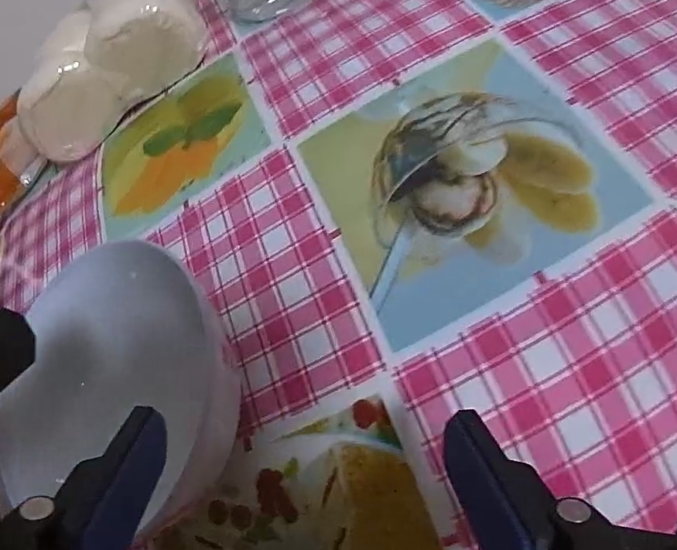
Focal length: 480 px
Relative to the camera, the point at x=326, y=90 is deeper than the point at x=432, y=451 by 8.6 centimetres.
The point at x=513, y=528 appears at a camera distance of 6.9 centimetres.
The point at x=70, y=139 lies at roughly 28.7 centimetres from the camera.
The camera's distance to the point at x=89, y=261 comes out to 16.7 centimetres.
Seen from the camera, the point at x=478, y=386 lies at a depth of 14.8 centimetres.
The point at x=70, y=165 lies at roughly 31.8 centimetres from the camera.
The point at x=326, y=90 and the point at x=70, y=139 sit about 19.0 centimetres from each other.
